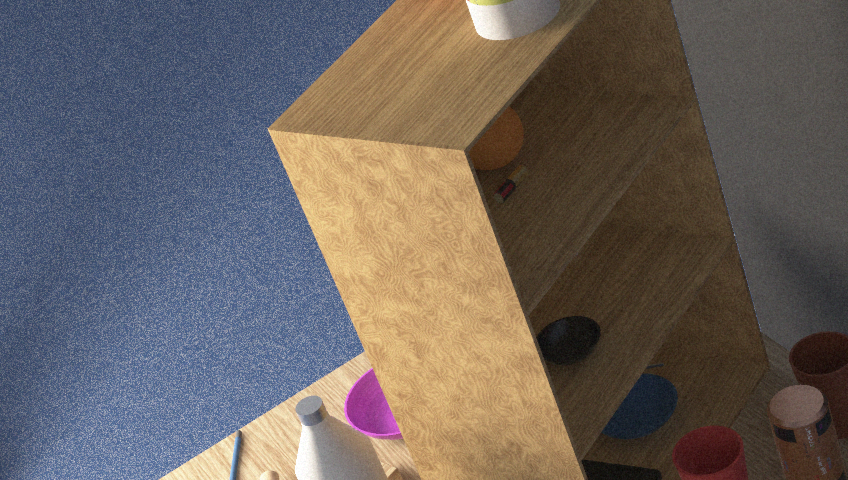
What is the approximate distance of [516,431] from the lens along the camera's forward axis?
1.85 m

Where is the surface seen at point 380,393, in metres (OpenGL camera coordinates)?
(-0.057, -0.202, -2.325)

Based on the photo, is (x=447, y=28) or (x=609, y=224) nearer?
(x=447, y=28)

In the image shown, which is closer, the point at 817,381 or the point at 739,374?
the point at 817,381

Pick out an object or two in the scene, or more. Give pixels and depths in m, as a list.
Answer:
- bowl [643, 408]: 2.146 m
- can [805, 434]: 1.887 m

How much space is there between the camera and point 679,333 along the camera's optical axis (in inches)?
86.37

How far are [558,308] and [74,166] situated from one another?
332.2 cm

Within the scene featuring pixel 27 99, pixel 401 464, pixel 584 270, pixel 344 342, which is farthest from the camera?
pixel 27 99

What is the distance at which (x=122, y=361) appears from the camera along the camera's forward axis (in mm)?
4251

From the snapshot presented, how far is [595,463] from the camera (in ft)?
6.86

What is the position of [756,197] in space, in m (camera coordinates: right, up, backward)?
(0.482, 0.062, -2.567)

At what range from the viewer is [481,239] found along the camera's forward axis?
167.2 centimetres

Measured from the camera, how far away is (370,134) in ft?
5.51

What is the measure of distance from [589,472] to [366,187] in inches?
21.50

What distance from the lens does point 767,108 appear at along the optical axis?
2.39 metres

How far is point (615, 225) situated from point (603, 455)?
275mm

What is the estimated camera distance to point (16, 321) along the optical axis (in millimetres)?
4550

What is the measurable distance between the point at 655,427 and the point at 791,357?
0.624 ft
